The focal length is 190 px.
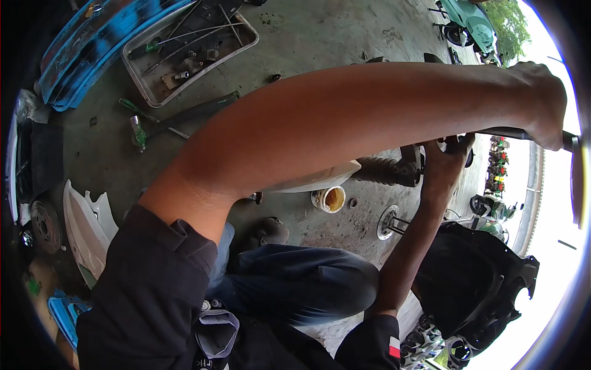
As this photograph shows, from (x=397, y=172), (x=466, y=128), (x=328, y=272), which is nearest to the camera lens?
(x=466, y=128)

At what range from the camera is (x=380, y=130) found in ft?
0.291

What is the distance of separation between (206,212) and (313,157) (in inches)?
2.95

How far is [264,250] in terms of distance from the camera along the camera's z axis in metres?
0.539

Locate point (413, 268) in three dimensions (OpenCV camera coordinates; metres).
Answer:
(0.206, 0.150, 0.263)

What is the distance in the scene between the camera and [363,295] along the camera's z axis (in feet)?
0.893

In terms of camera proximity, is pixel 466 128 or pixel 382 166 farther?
pixel 382 166

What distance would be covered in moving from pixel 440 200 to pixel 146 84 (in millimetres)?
744

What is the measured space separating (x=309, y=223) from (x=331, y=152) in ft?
2.196

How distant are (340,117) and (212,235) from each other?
0.355ft

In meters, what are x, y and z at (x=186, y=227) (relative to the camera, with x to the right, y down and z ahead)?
(-0.064, 0.026, 0.095)

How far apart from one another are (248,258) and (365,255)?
2.485ft

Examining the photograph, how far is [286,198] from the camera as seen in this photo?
67.1cm

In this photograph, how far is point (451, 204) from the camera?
172.6cm

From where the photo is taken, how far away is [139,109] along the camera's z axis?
1.255 feet

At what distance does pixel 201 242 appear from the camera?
0.098m

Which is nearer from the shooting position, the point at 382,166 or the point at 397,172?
the point at 397,172

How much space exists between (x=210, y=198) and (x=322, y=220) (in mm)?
695

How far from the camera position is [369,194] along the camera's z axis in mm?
881

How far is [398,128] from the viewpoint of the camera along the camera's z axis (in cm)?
8.6

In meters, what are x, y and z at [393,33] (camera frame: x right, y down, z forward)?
(0.618, -0.954, 0.803)

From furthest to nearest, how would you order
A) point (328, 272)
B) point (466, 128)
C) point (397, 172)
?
point (328, 272) > point (397, 172) > point (466, 128)
